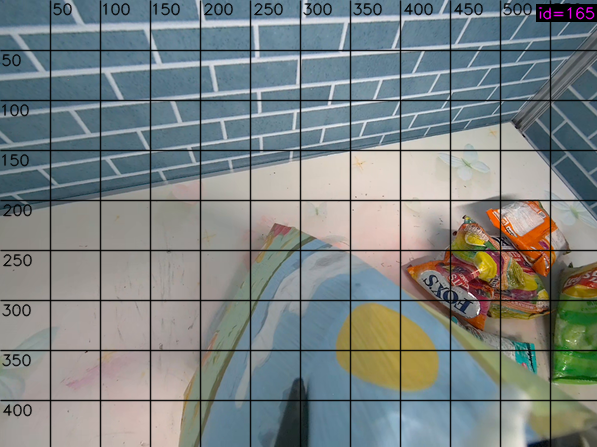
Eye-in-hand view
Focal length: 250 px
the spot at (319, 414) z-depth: 0.068 metres
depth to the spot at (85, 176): 0.435 metres
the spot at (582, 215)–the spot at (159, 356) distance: 0.837 metres
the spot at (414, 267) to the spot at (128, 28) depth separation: 0.104 metres
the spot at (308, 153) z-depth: 0.551 metres
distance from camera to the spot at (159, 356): 0.330 metres
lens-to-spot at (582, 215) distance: 0.523 metres
